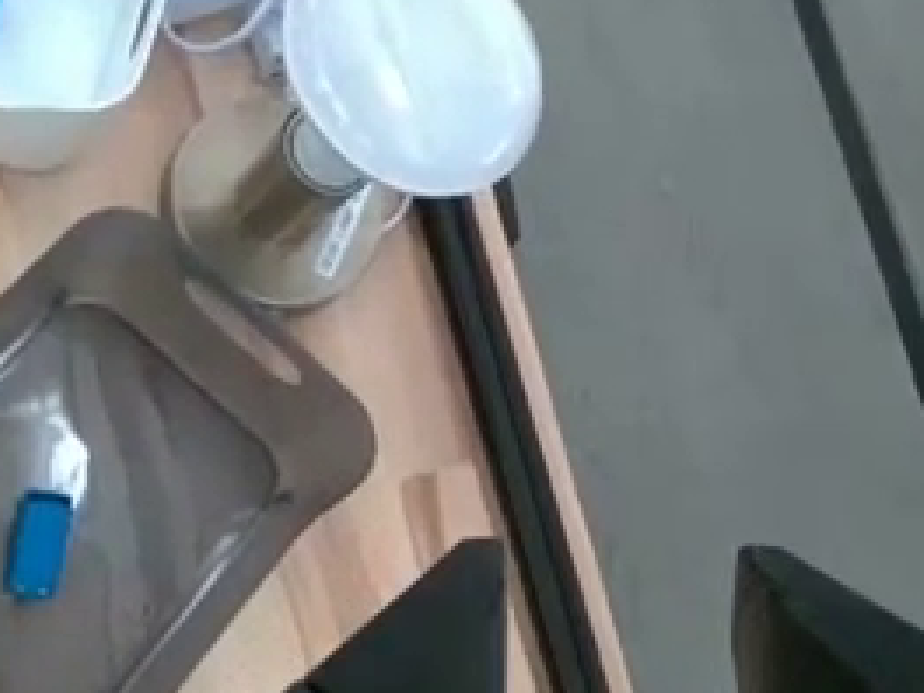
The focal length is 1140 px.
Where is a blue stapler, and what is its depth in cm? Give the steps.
Location: (43, 544)
Opposite edges: (31, 598), (46, 491)
Apparent span = √((46 − 31)² + (598 − 491)²) = 108 px
Actual span ≈ 4.0 cm
Distance from the camera = focal length × actual span / apparent span = 1140 × 4.0 / 108 = 42.2 cm
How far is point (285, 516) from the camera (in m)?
0.481
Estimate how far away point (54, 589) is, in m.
0.427
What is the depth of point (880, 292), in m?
2.098
